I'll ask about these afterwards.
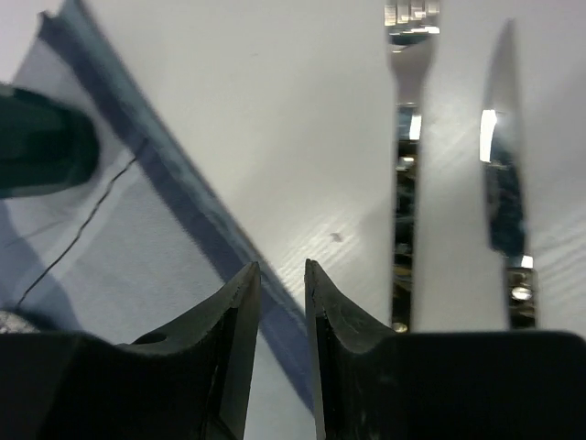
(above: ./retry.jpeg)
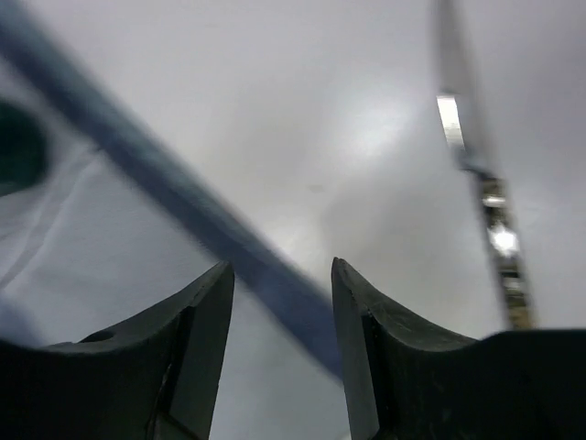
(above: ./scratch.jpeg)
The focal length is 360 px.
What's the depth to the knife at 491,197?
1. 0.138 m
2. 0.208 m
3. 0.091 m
2

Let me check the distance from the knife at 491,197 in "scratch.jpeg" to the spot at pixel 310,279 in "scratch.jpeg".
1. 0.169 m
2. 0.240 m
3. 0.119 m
3

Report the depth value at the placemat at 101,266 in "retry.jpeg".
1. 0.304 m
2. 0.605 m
1

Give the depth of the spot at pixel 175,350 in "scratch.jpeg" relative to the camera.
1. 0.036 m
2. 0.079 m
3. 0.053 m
2

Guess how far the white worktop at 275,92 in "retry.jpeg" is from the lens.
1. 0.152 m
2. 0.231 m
2

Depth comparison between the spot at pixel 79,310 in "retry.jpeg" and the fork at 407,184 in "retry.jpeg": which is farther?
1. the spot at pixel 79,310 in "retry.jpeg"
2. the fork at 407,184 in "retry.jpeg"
1

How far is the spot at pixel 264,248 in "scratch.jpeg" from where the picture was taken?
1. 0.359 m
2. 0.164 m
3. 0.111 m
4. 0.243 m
4

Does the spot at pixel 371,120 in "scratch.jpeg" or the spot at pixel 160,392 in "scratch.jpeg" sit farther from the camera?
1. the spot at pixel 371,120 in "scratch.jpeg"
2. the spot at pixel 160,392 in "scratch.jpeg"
1

